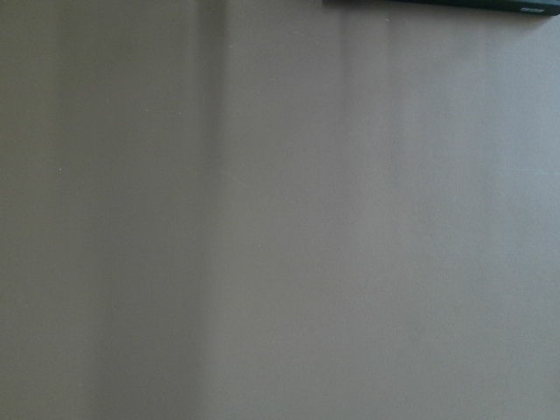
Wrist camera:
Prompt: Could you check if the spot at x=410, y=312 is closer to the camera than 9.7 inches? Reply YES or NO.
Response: NO

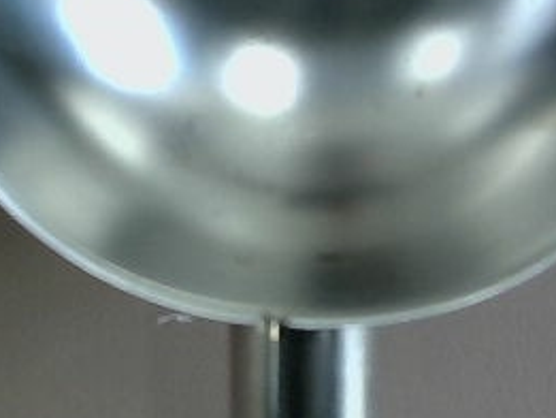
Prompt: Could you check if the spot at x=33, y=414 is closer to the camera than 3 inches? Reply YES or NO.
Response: NO

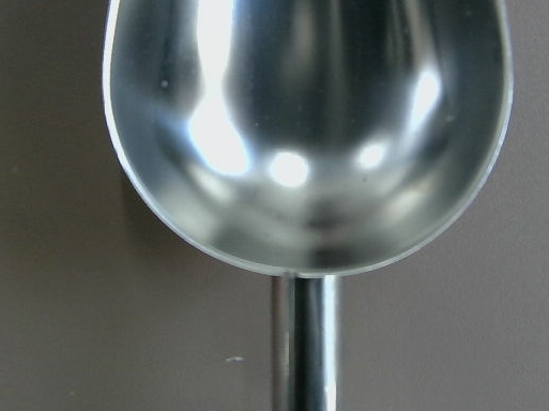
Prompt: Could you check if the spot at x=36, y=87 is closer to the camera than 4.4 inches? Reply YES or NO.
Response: NO

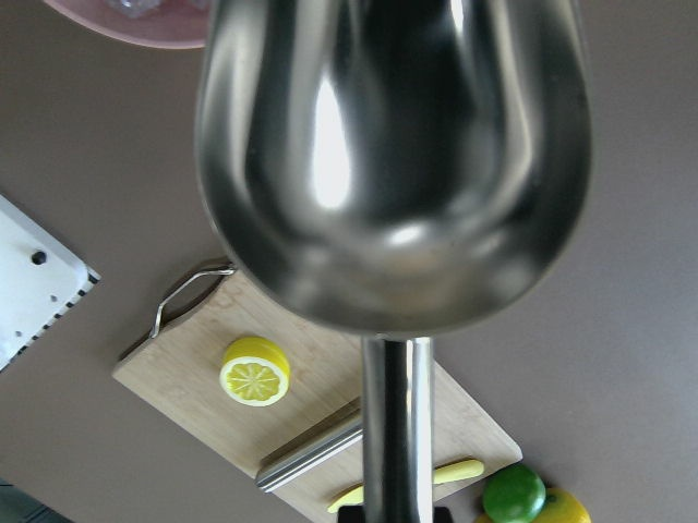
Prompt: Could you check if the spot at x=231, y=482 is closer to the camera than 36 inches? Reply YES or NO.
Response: YES

